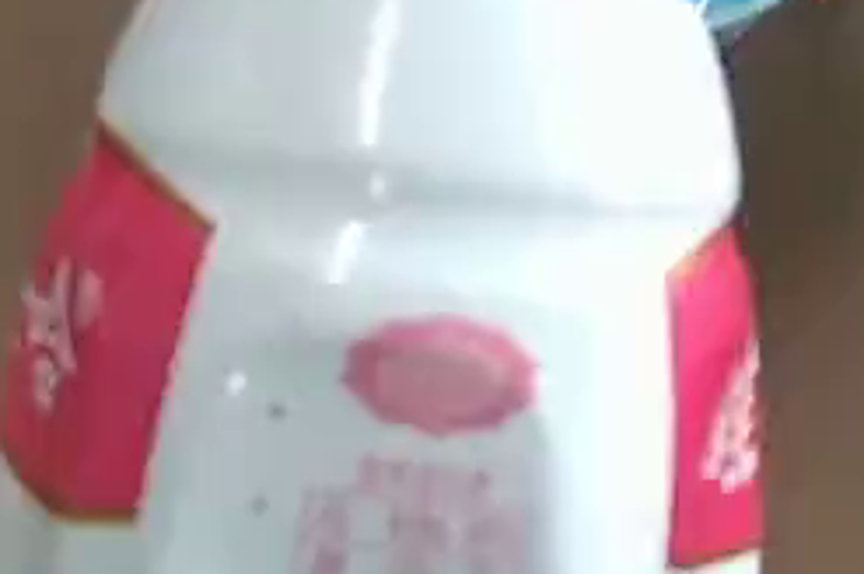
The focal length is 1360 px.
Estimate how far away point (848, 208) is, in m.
0.232
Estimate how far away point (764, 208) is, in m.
0.233
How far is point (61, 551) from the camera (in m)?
0.087
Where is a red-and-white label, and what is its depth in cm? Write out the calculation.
Position in the image: (106, 299)
Edge pixels: (51, 510), (142, 164)
Apparent span = sqrt((142 - 51)^2 + (510 - 164)^2) = 358 px
Actual span: about 2.3 cm
Depth = focal length * actual span / apparent span = 1360 * 2.3 / 358 = 8.7 cm
